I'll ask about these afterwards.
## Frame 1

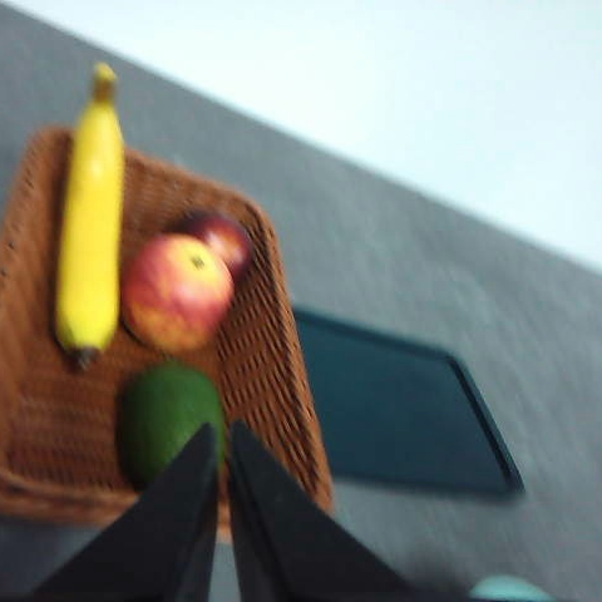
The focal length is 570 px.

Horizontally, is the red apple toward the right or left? left
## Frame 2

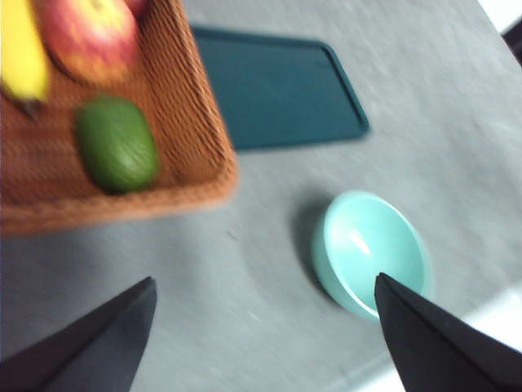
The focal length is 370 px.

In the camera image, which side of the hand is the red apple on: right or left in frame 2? left
